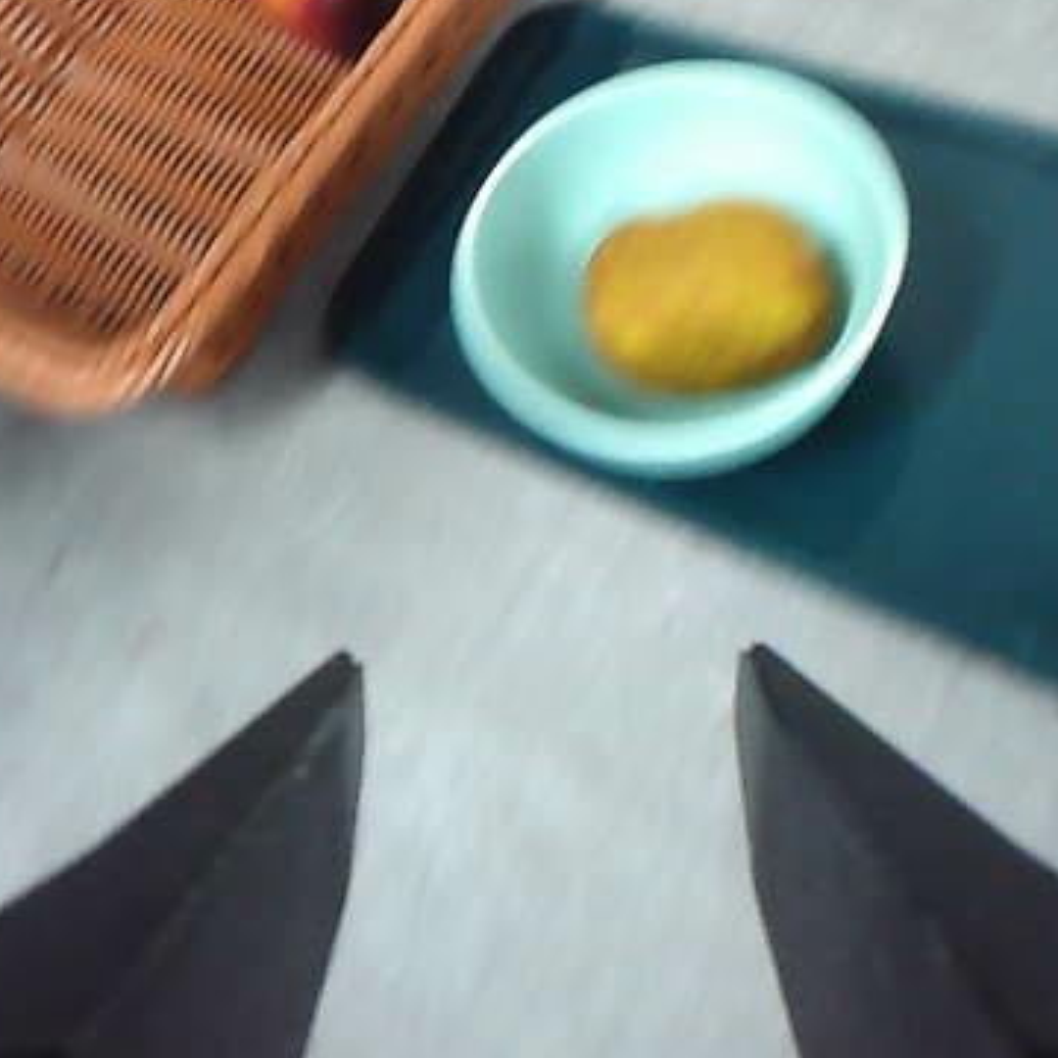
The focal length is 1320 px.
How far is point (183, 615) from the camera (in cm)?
40.5
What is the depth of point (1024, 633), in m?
0.342
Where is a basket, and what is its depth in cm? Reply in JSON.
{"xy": [72, 160], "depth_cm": 49.0}
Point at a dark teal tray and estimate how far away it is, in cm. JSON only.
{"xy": [1021, 480], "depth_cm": 36.2}
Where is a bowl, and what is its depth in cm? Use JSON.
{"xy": [674, 136], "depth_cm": 39.5}
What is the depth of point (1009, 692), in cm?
34.1
